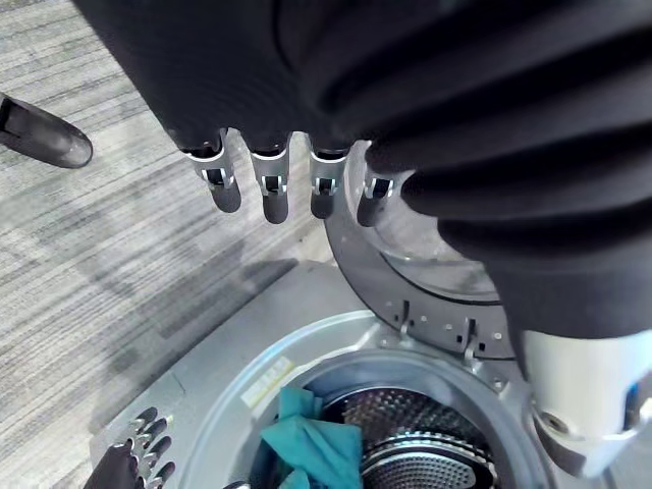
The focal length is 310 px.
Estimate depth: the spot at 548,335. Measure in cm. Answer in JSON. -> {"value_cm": 7.0}
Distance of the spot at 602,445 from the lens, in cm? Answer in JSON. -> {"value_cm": 10.6}
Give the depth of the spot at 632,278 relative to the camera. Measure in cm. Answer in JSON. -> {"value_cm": 4.9}
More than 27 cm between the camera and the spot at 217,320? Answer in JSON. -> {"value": true}
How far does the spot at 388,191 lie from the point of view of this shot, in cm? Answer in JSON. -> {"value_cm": 16.0}
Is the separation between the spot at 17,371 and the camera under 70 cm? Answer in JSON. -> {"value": true}
